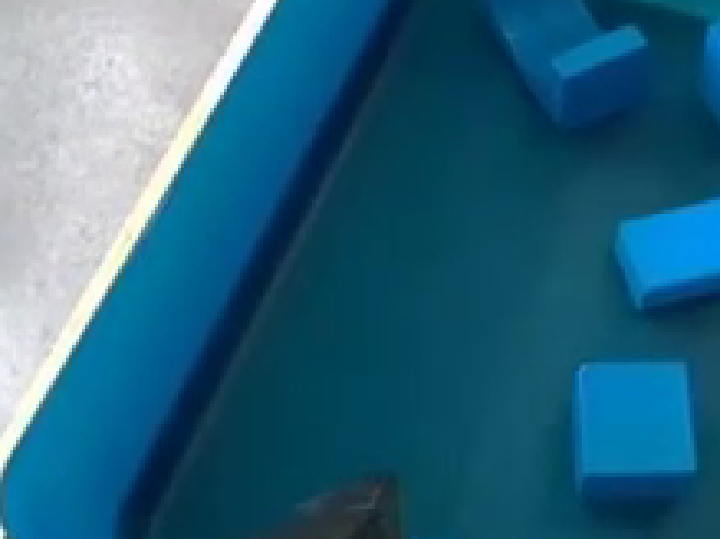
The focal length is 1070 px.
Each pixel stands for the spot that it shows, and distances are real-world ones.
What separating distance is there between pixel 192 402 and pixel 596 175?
0.140m

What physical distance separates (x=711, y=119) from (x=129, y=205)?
107.5 centimetres

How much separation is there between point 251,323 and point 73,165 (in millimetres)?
1109

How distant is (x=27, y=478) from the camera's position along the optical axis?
9.89 inches

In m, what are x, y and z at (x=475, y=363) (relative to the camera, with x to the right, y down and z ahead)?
(0.034, 0.027, 0.310)

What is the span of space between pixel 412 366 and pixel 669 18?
0.148 m

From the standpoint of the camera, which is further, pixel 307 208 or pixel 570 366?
pixel 307 208

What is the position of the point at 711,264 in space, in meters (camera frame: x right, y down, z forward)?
(0.101, -0.002, 0.296)

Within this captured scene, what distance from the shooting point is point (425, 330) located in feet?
1.038

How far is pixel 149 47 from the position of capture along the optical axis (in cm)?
145.2

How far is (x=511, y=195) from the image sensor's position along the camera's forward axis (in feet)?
1.094

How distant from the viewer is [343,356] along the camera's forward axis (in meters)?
0.316

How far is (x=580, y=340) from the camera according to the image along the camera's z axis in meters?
0.308

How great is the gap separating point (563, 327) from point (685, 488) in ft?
0.213

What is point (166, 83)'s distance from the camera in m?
1.420

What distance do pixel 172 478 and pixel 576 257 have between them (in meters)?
0.133

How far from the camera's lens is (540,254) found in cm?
32.3

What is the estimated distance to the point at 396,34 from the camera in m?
0.364

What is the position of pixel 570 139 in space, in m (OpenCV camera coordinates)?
(0.068, -0.042, 0.339)
